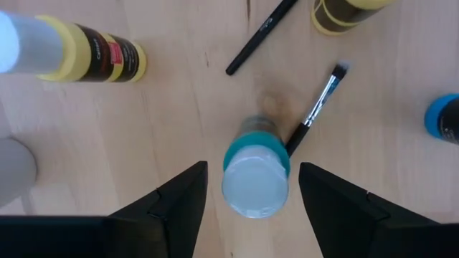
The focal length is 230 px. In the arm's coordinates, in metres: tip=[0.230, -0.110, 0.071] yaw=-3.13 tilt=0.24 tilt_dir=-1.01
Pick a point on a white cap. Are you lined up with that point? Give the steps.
White cap: pixel (255, 175)
Where the gripper would land: (253, 171)
Error right in the picture: about 0.002 m
Error up in the picture: about 0.004 m
Picture right, in the arm's axes = (cos(yaw), sin(yaw)) = (cos(-3.13), sin(-3.13)) = (-1.000, -0.012)
Picture up, in the arm's axes = (-sin(yaw), cos(yaw)) = (0.012, -1.000)
Move = error right * picture right + error up * picture up = 0.002 * (-1.000, -0.012) + 0.004 * (0.012, -1.000) = (-0.002, -0.004) m
New position = tip + move = (0.230, -0.110) + (-0.002, -0.004) = (0.228, -0.114) m
Length of the move = sqrt((-0.002)^2 + (-0.004)^2) = 0.004 m
Lined up (within 0.02 m)? 0.004 < 0.02, so yes
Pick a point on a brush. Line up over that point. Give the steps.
Brush: pixel (315, 107)
Where the gripper would land: (253, 171)
Error right in the picture: about 0.044 m
Error up in the picture: about 0.026 m
Picture right, in the arm's axes = (cos(yaw), sin(yaw)) = (cos(-3.13), sin(-3.13)) = (-1.000, -0.012)
Picture up, in the arm's axes = (-sin(yaw), cos(yaw)) = (0.012, -1.000)
Move = error right * picture right + error up * picture up = 0.044 * (-1.000, -0.012) + 0.026 * (0.012, -1.000) = (-0.044, -0.027) m
New position = tip + move = (0.230, -0.110) + (-0.044, -0.027) = (0.186, -0.137) m
Length of the move = sqrt((-0.044)^2 + (-0.027)^2) = 0.052 m
Already lined up (within 0.02 m)? 0.052 >= 0.02, so no
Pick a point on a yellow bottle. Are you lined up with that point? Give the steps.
Yellow bottle: pixel (85, 58)
Where the gripper would land: (253, 171)
Error right in the picture: about -0.091 m
Error up in the picture: about 0.056 m
Picture right, in the arm's axes = (cos(yaw), sin(yaw)) = (cos(-3.13), sin(-3.13)) = (-1.000, -0.012)
Picture up, in the arm's axes = (-sin(yaw), cos(yaw)) = (0.012, -1.000)
Move = error right * picture right + error up * picture up = -0.091 * (-1.000, -0.012) + 0.056 * (0.012, -1.000) = (0.092, -0.055) m
New position = tip + move = (0.230, -0.110) + (0.092, -0.055) = (0.322, -0.165) m
Length of the move = sqrt(0.092^2 + (-0.055)^2) = 0.107 m
Lined up (within 0.02 m)? 0.107 >= 0.02, so no
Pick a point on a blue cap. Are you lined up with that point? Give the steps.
Blue cap: pixel (441, 117)
Where the gripper would land: (253, 171)
Error right in the picture: about 0.124 m
Error up in the picture: about 0.021 m
Picture right, in the arm's axes = (cos(yaw), sin(yaw)) = (cos(-3.13), sin(-3.13)) = (-1.000, -0.012)
Picture up, in the arm's axes = (-sin(yaw), cos(yaw)) = (0.012, -1.000)
Move = error right * picture right + error up * picture up = 0.124 * (-1.000, -0.012) + 0.021 * (0.012, -1.000) = (-0.124, -0.022) m
New position = tip + move = (0.230, -0.110) + (-0.124, -0.022) = (0.106, -0.132) m
Length of the move = sqrt((-0.124)^2 + (-0.022)^2) = 0.126 m
Lined up (within 0.02 m)? 0.126 >= 0.02, so no
